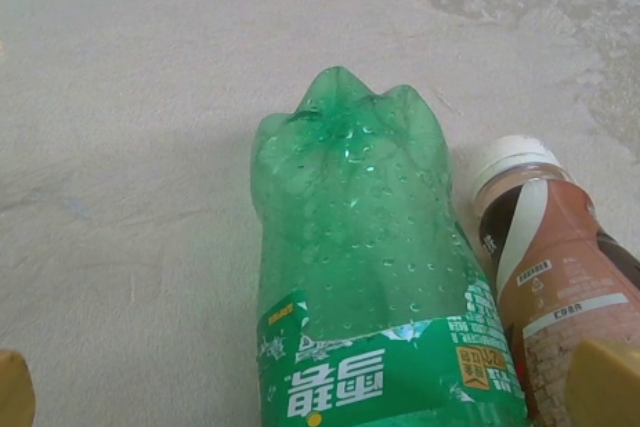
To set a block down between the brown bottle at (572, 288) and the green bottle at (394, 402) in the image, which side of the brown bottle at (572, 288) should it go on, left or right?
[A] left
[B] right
[A]
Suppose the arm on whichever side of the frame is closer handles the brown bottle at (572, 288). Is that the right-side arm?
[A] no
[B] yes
[B]
